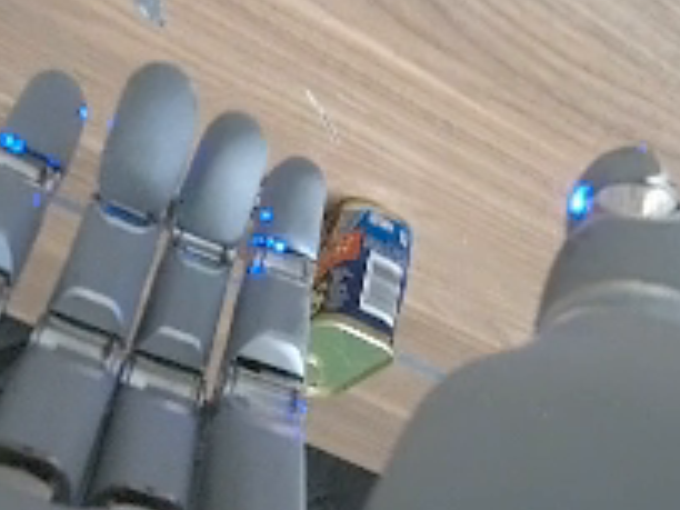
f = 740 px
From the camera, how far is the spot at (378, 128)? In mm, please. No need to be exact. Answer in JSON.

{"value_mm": 408}

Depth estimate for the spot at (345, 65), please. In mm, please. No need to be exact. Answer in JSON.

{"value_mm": 376}

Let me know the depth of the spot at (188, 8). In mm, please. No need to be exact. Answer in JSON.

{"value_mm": 367}

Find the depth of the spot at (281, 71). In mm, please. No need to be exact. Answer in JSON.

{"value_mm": 388}

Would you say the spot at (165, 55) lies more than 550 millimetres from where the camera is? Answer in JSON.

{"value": false}

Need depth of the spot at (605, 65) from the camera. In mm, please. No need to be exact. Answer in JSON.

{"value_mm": 348}

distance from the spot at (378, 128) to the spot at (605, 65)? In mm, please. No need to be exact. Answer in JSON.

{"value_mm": 114}

